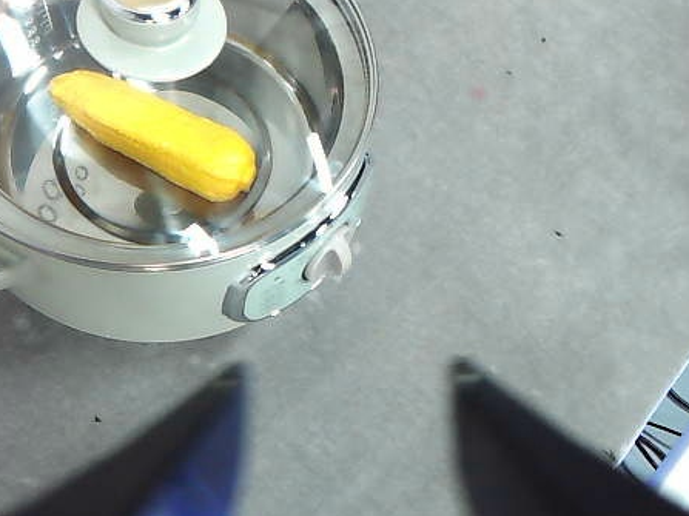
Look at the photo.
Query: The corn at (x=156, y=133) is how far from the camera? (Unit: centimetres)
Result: Somewhere near 39.8 centimetres.
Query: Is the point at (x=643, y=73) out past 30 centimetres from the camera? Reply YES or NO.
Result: YES
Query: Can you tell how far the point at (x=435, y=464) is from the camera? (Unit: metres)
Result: Its depth is about 0.449 metres.
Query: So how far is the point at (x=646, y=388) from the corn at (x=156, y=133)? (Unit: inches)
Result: I'd say 14.5 inches.
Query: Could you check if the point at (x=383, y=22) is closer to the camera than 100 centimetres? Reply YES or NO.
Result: YES
